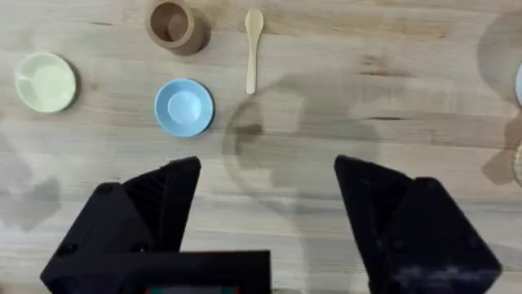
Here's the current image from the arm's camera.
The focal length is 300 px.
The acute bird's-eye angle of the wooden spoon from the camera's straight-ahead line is 2°.
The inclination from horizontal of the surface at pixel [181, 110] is 1°.
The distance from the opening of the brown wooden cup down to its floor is 4.9 cm.
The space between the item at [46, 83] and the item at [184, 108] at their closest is 10.6 cm.
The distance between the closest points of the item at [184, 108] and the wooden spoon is 4.7 cm.
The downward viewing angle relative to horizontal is 82°.
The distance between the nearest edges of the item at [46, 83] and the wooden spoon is 22.7 cm.
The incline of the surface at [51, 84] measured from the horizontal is 2°.
